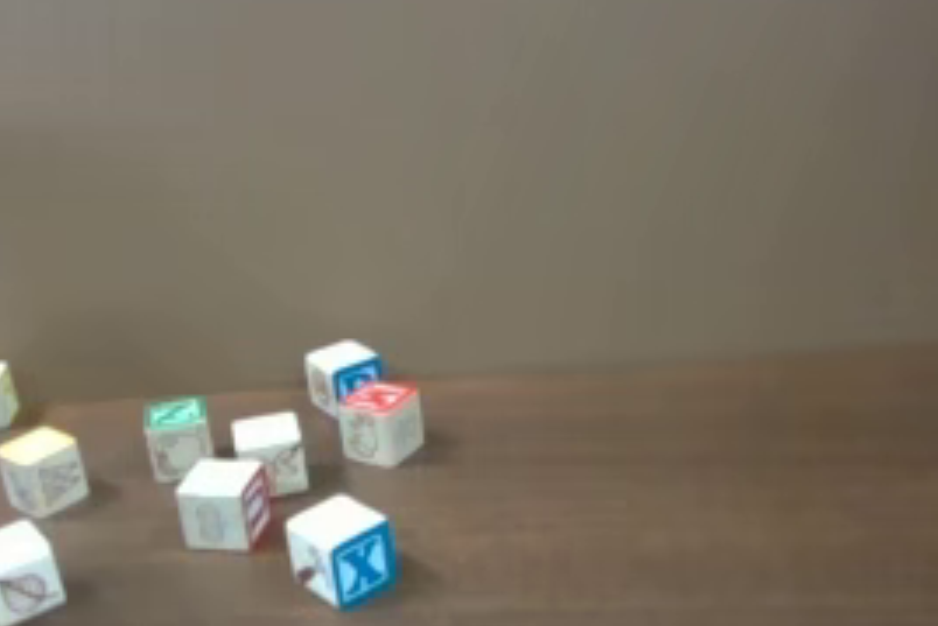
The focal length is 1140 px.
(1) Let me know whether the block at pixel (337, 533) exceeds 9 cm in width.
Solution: No.
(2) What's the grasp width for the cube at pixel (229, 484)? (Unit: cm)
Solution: 3.8 cm.
